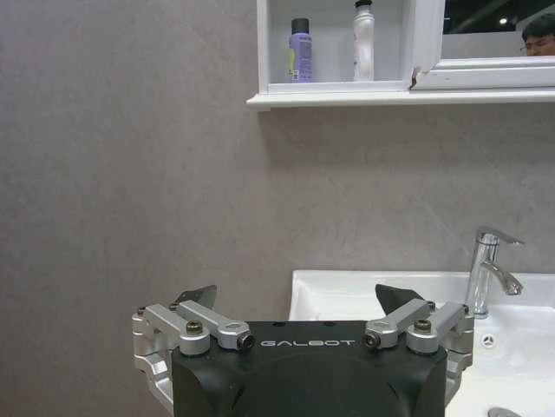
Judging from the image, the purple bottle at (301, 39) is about 4.6 in long.
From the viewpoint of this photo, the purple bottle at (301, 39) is 25.2 in away.
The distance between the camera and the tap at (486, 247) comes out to 26.7 in.
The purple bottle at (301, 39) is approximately 1.6 in in width.
